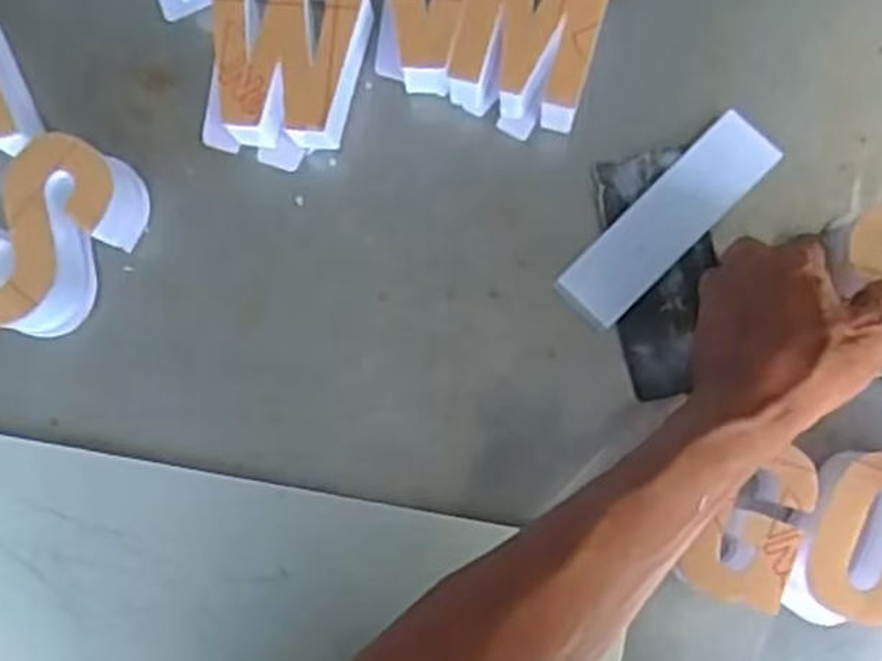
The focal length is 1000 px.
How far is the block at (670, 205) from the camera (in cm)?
54.9
